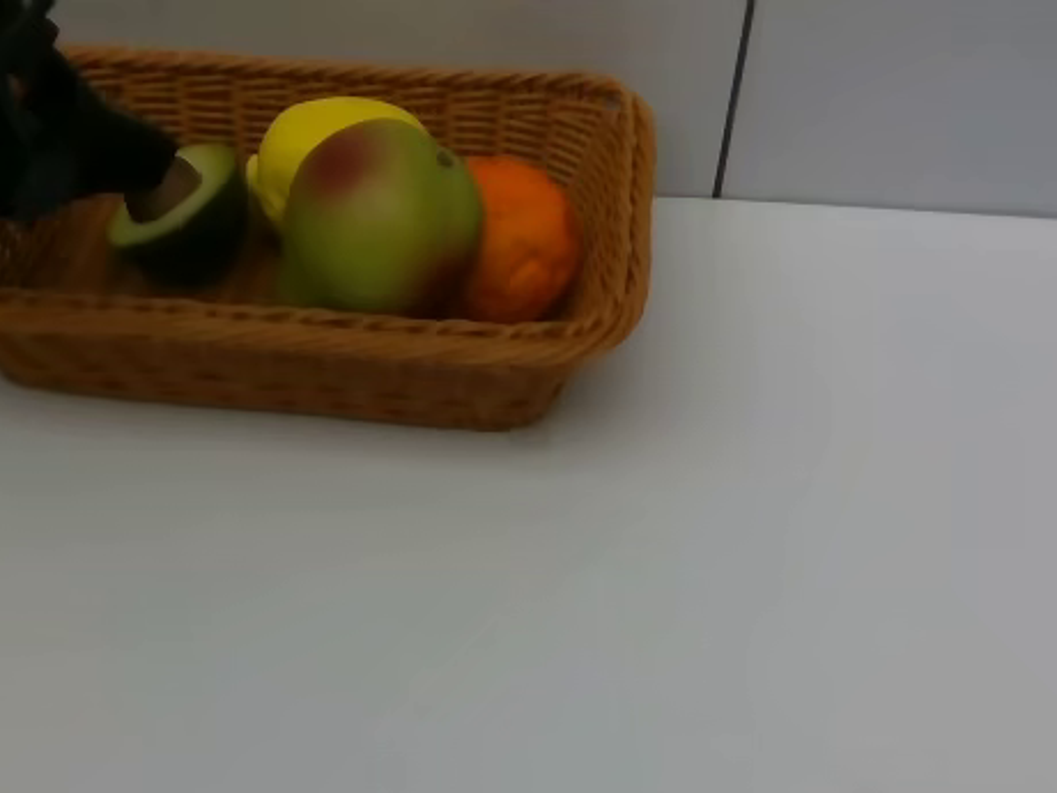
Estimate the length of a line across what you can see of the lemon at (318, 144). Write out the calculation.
True span ~ 6.8 cm
Edges: (251, 189), (383, 101)
Span in pixels = sqrt((383 - 251)**2 + (189 - 101)**2) = 159 px
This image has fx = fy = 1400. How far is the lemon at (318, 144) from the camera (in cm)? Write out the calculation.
Depth = focal length * true span / span in pixels = 1400 * 6.8 / 159 = 59.9 cm
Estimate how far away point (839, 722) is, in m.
0.472
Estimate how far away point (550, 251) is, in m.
0.566
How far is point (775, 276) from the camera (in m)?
0.642
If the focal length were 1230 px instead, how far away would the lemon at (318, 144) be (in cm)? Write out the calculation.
Depth = focal length * true span / span in pixels = 1230 * 6.8 / 159 = 52.6 cm
